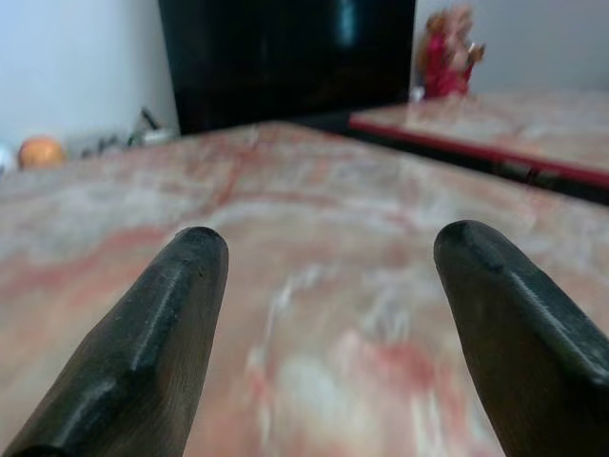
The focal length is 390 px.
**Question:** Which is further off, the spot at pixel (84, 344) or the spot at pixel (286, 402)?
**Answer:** the spot at pixel (286, 402)

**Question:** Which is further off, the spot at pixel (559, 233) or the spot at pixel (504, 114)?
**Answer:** the spot at pixel (504, 114)

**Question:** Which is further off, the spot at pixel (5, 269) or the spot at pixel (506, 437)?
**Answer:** the spot at pixel (5, 269)

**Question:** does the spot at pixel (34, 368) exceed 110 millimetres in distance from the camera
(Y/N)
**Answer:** Y

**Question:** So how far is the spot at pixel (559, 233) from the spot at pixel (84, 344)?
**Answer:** approx. 396 millimetres

